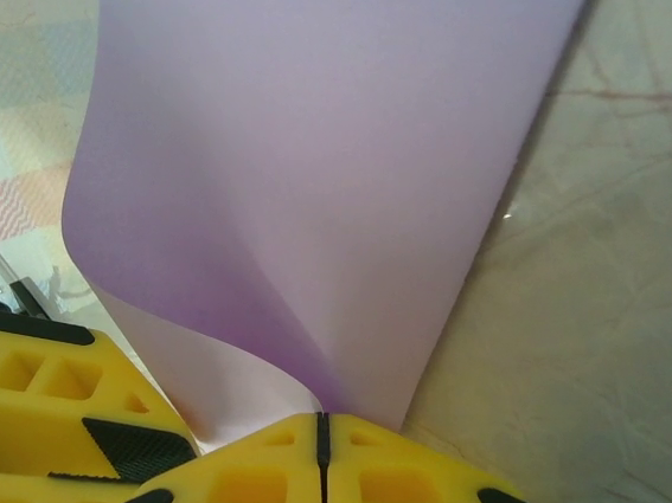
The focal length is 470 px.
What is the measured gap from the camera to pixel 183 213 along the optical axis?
0.350ft

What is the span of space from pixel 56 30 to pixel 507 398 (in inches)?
5.66

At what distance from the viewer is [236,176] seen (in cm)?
8.8

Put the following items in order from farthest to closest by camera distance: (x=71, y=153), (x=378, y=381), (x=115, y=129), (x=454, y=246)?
(x=71, y=153) > (x=115, y=129) > (x=378, y=381) > (x=454, y=246)

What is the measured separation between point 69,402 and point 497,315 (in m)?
0.09

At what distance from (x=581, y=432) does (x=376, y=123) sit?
4.8 cm

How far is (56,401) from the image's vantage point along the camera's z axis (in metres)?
0.09

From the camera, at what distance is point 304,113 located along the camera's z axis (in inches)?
2.78

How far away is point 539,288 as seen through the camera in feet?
0.19

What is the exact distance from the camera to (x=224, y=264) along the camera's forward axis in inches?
4.05

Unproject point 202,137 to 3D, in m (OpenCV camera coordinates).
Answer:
(-0.026, -0.022, 0.091)

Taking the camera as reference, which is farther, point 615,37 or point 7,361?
point 7,361

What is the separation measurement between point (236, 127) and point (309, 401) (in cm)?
5.8

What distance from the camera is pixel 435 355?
0.244 ft

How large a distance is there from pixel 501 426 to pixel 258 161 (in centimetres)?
5.8

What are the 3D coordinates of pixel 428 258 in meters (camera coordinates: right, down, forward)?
(0.013, 0.001, 0.066)

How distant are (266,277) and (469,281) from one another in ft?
0.14

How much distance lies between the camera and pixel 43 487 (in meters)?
0.08

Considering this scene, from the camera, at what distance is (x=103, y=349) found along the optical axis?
0.360ft

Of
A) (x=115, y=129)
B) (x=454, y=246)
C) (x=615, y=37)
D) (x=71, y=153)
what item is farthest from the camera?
(x=71, y=153)

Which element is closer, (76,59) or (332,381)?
(332,381)

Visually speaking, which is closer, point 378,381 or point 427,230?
point 427,230

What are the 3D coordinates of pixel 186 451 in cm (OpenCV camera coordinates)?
(-3.3, 4.4, 9.9)
